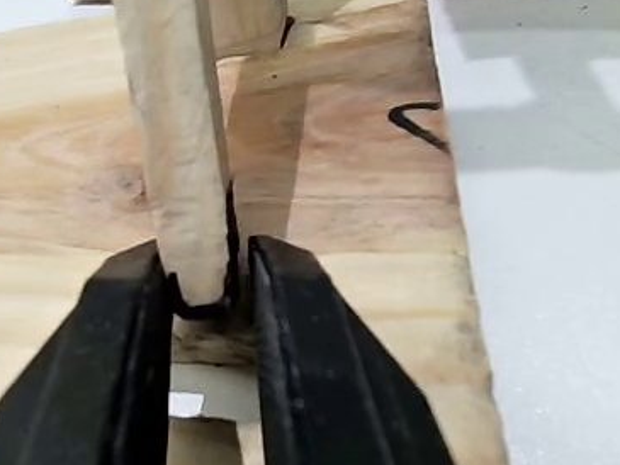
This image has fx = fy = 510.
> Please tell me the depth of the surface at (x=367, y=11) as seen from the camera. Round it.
Close to 0.16m.
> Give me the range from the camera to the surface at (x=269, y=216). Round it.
0.11m, roughly.
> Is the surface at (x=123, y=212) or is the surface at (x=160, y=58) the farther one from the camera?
The surface at (x=123, y=212), I'd say.
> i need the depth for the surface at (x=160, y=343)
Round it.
Its depth is about 0.07m.
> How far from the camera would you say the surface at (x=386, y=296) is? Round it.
It's about 0.10m away.
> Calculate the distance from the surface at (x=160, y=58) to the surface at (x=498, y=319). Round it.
0.08m
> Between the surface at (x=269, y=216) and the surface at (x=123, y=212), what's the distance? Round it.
Roughly 0.04m in a straight line.
